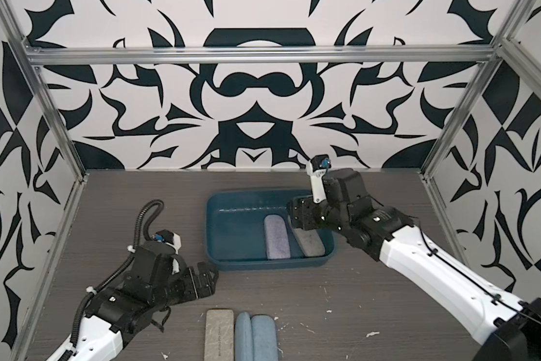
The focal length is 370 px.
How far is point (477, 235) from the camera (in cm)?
104.5
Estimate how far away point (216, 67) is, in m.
1.00
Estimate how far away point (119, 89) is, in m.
1.04
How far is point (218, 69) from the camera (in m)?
1.00
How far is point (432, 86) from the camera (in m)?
1.05
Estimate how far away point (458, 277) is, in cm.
49.5
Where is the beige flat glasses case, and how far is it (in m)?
(218, 345), 0.839 m
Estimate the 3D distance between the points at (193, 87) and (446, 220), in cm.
88.8
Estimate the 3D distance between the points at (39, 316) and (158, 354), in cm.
33.2
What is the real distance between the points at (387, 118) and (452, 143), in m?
0.23
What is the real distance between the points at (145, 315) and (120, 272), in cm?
8.7
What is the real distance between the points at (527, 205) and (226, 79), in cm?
80.8
